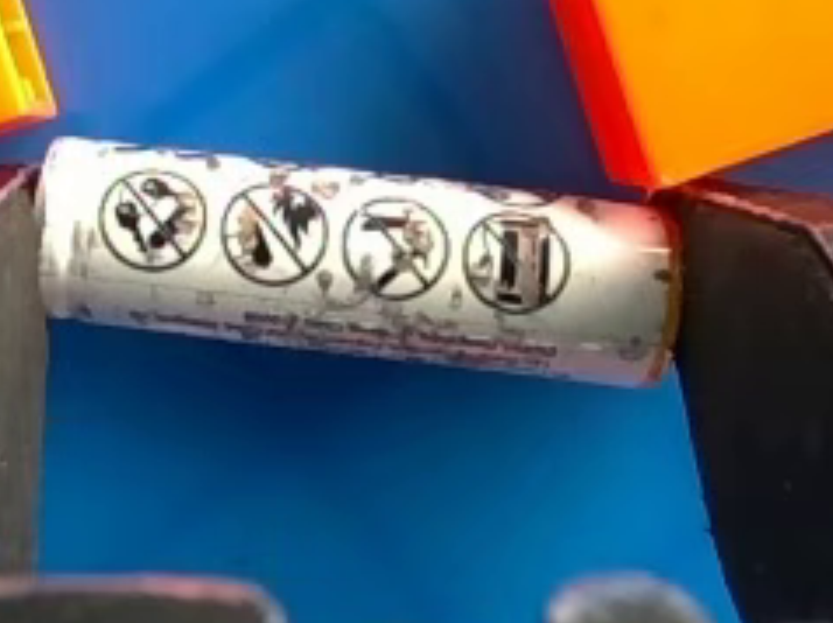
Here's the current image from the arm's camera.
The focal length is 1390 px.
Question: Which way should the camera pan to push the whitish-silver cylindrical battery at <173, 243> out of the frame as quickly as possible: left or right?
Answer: right

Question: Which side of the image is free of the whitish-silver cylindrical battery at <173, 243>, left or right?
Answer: right

